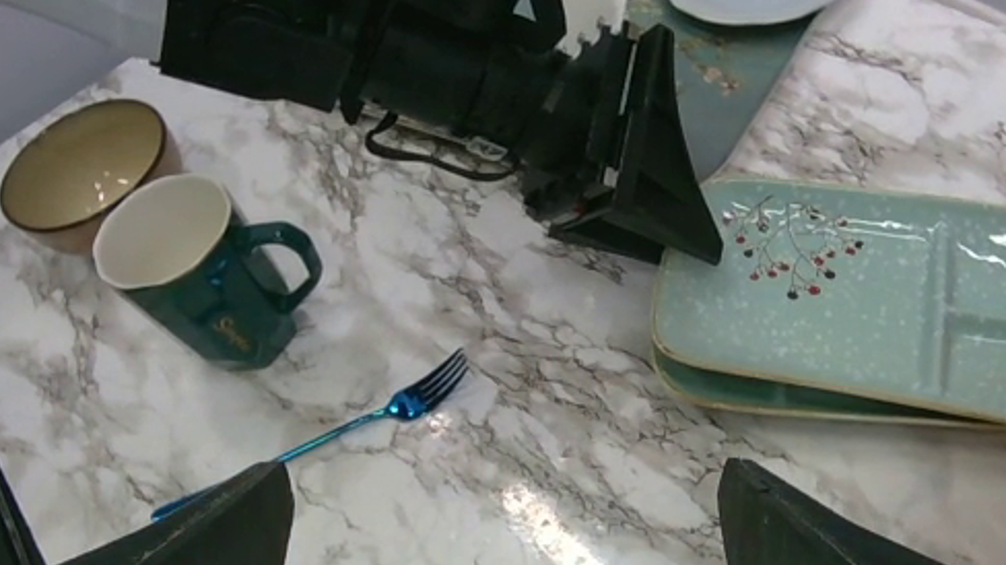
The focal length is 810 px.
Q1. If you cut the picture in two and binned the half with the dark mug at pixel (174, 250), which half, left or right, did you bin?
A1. left

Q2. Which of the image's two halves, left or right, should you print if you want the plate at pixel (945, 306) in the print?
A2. right

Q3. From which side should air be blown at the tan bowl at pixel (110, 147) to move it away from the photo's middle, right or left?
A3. right

